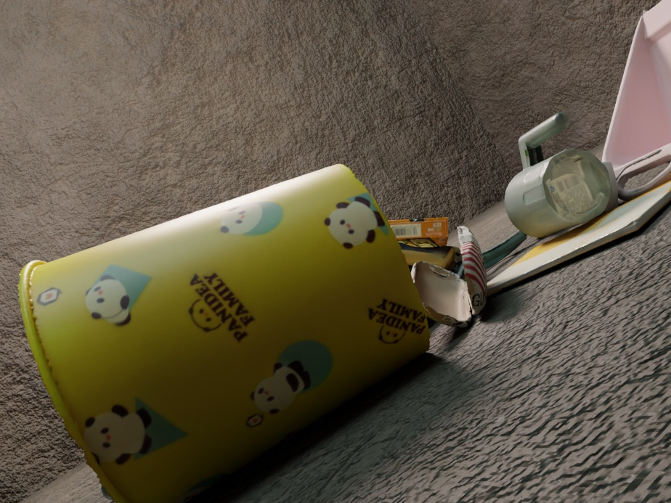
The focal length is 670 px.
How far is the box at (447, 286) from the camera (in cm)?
63.5
